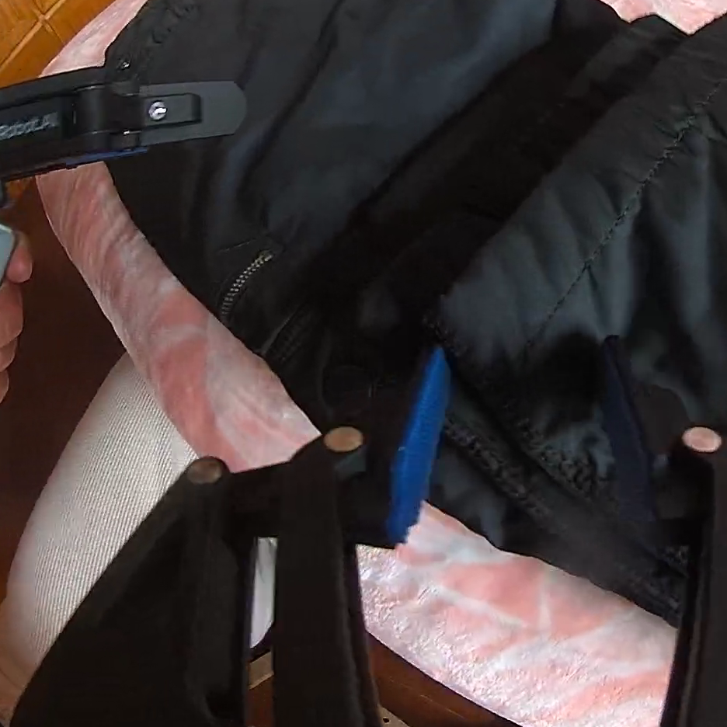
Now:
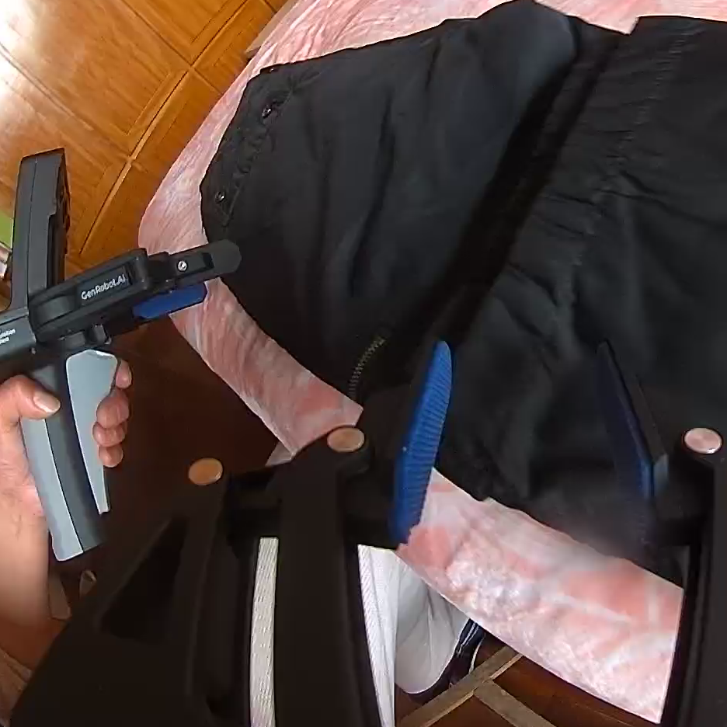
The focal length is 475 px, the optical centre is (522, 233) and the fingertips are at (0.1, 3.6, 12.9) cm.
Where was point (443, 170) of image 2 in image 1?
[383, 80]
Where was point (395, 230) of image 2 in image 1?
[310, 133]
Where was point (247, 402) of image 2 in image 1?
[100, 302]
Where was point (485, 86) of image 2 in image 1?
[452, 10]
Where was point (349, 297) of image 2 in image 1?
[238, 200]
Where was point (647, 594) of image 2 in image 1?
[539, 595]
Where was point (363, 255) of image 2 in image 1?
[266, 154]
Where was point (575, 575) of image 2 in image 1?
[460, 565]
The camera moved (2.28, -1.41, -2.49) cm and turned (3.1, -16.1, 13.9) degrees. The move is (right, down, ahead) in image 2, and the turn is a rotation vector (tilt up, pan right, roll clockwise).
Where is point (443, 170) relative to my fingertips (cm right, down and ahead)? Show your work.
In image 1: (383, 80)
Lens distortion: too large to triangulate
Estimated depth ≈ 23.7 cm
Right of the camera = (x − centre x) × depth / focal length = (443 − 522) × 23.7 / 475 = -3.9 cm
Down from the camera = (y − centre y) × depth / focal length = (170 − 233) × 23.7 / 475 = -3.1 cm
From the fingertips = (right, down, depth) − fingertips = (-3.9, -3.1, 23.7) − (0.1, 3.6, 12.9) = (-4.0, -6.7, 10.8) cm
If I closed now, would that point be between the fingertips? no
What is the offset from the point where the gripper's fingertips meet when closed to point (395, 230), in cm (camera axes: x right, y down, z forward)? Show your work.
In image 1: (310, 133)
Lens distortion: too large to triangulate
Estimated depth ≈ 23.2 cm
Right of the camera = (x − centre x) × depth / focal length = (395 − 522) × 23.2 / 475 = -6.2 cm
Down from the camera = (y − centre y) × depth / focal length = (230 − 233) × 23.2 / 475 = -0.1 cm
From the fingertips = (right, down, depth) − fingertips = (-6.2, -0.1, 23.2) − (0.1, 3.6, 12.9) = (-6.3, -3.7, 10.3) cm
If I closed now, would that point be between the fingertips? no
